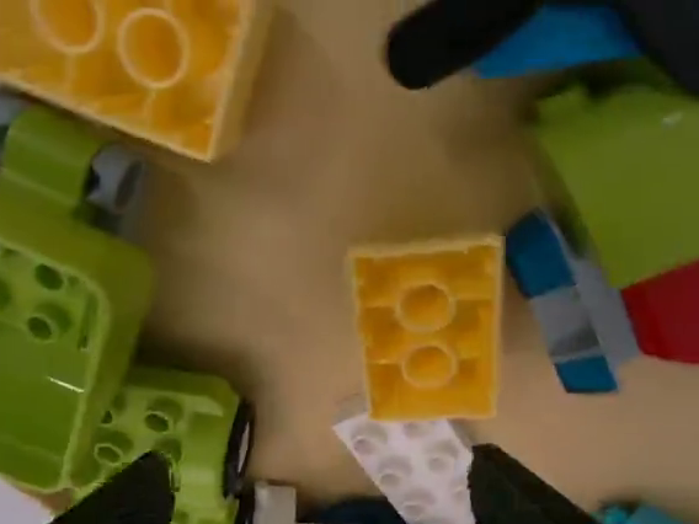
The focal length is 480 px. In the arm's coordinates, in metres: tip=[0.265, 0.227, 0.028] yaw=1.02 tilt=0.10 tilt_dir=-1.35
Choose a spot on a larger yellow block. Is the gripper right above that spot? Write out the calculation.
Larger yellow block: pixel (217, 103)
Going straight down, the gripper lands at: (334, 321)
Gap right in the image ~ -0.024 m
Gap up in the image ~ 0.063 m
Image right, in the arm's axes = (cos(yaw), sin(yaw)) = (cos(1.02), sin(1.02)) = (0.523, 0.852)
Image up, in the arm's axes = (-sin(yaw), cos(yaw)) = (-0.852, 0.523)
Move = gap right * image right + gap up * image up = -0.024 * (0.523, 0.852) + 0.063 * (-0.852, 0.523) = (-0.066, 0.013) m
Target = tip + move = (0.265, 0.227) + (-0.066, 0.013) = (0.199, 0.240) m
Length of the move = sqrt((-0.066)**2 + 0.013**2) = 0.067 m
Lined up (within 0.02 m)? 0.067 >= 0.02, so no
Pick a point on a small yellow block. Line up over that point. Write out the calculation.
Small yellow block: pixel (426, 330)
Going straight down, the gripper lands at: (334, 321)
Gap right in the image ~ 0.023 m
Gap up in the image ~ 0.012 m
Image right, in the arm's axes = (cos(yaw), sin(yaw)) = (cos(1.02), sin(1.02)) = (0.523, 0.852)
Image up, in the arm's axes = (-sin(yaw), cos(yaw)) = (-0.852, 0.523)
Move = gap right * image right + gap up * image up = 0.023 * (0.523, 0.852) + 0.012 * (-0.852, 0.523) = (0.002, 0.026) m
Target = tip + move = (0.265, 0.227) + (0.002, 0.026) = (0.267, 0.253) m
Length of the move = sqrt(0.002**2 + 0.026**2) = 0.026 m
Lined up to begin with (within 0.02 m)? 0.026 >= 0.02, so no
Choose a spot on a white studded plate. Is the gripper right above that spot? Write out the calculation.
White studded plate: pixel (414, 481)
Going straight down, the gripper lands at: (334, 321)
Gap right in the image ~ 0.027 m
Gap up in the image ~ -0.054 m
Image right, in the arm's axes = (cos(yaw), sin(yaw)) = (cos(1.02), sin(1.02)) = (0.523, 0.852)
Image up, in the arm's axes = (-sin(yaw), cos(yaw)) = (-0.852, 0.523)
Move = gap right * image right + gap up * image up = 0.027 * (0.523, 0.852) + (-0.054) * (-0.852, 0.523) = (0.060, -0.005) m
Target = tip + move = (0.265, 0.227) + (0.060, -0.005) = (0.325, 0.222) m
Length of the move = sqrt(0.060**2 + (-0.005)**2) = 0.060 m
Lined up (within 0.02 m)? 0.060 >= 0.02, so no
